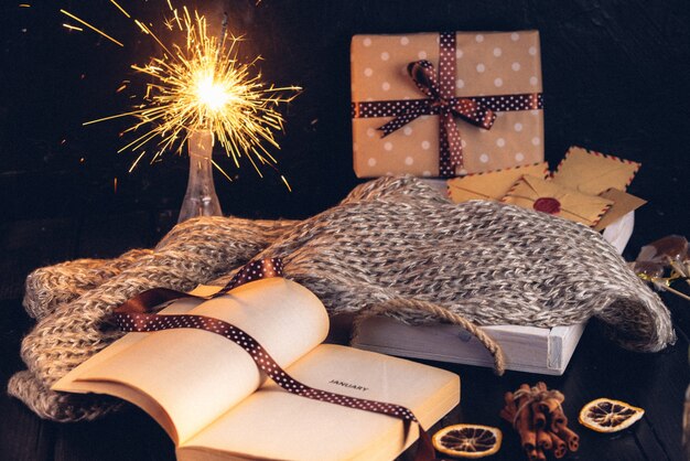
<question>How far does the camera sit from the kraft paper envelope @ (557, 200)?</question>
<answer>173.8 centimetres</answer>
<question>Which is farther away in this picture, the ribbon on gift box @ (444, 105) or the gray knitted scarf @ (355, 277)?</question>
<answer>The ribbon on gift box</answer>
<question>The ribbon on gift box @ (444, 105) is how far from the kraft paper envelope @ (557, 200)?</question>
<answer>18.9 centimetres</answer>
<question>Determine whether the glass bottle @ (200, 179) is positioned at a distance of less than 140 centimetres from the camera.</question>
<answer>No</answer>
